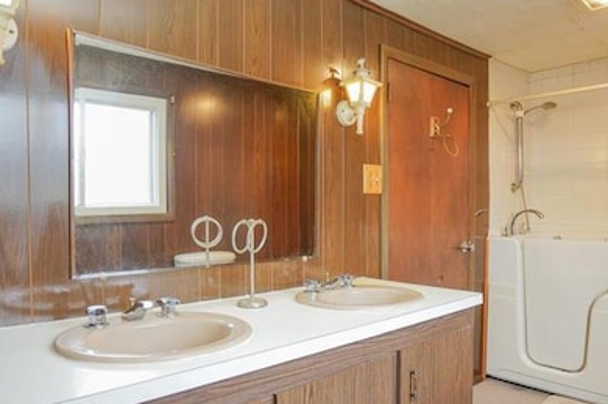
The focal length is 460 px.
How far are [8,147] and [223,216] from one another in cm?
74

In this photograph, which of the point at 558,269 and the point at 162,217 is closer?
the point at 162,217

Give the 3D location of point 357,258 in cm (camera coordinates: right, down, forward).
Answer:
(28, 29, 233)

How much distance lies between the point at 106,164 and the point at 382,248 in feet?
4.70

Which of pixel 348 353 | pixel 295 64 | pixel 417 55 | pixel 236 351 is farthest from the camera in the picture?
pixel 417 55

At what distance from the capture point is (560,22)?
2.69 meters

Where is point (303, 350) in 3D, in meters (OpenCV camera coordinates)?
(0.00, 0.40, 1.23)

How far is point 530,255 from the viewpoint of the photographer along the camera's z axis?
3026 mm

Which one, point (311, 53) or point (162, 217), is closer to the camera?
point (162, 217)

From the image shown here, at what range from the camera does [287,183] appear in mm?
2067

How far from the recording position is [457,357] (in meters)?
1.76

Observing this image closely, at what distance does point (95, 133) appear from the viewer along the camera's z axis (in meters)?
1.55

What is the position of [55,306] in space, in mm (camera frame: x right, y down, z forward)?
(-750, 319, 1455)

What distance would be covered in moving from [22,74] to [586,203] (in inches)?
143

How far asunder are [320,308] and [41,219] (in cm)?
92

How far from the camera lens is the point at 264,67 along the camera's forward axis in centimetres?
197

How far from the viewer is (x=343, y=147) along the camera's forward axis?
7.47 ft

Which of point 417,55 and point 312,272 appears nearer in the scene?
point 312,272

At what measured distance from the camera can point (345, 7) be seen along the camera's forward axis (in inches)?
91.5

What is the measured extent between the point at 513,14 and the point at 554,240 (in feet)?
4.74

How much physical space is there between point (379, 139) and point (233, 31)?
0.95 metres

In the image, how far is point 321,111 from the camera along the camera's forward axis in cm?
218

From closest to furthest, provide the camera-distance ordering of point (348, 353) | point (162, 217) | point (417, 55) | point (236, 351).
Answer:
point (236, 351) → point (348, 353) → point (162, 217) → point (417, 55)
